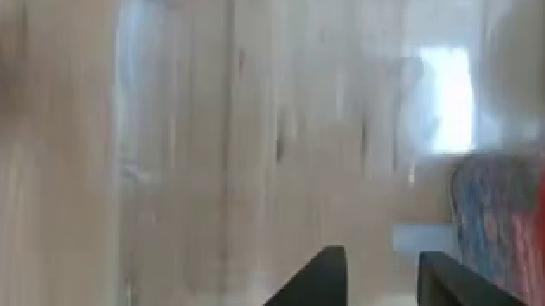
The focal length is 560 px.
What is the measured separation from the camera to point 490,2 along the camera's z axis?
17.3 cm

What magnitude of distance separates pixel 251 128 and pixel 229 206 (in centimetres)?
2.6

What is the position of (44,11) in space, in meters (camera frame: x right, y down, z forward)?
(-0.072, -0.045, 0.188)

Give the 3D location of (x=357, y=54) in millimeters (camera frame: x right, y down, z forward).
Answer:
(27, -31, 177)

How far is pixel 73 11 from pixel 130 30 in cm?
1.9

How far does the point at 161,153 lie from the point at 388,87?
0.075 metres

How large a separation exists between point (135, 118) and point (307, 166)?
5.6 centimetres

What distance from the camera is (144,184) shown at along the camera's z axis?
18.4cm

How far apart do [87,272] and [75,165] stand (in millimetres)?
34

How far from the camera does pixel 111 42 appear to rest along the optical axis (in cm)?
18.6

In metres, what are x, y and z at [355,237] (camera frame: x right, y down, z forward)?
(0.026, 0.027, 0.176)

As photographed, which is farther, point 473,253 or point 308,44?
point 308,44

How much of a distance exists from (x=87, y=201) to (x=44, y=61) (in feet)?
0.153

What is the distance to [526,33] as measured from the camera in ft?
0.563

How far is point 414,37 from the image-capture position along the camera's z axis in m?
0.175

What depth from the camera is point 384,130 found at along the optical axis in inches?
6.92

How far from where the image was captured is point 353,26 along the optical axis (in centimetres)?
17.8

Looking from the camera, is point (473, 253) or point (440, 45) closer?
point (473, 253)

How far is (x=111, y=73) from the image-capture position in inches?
7.31

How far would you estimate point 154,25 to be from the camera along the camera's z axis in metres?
0.184

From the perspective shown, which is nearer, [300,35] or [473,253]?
[473,253]
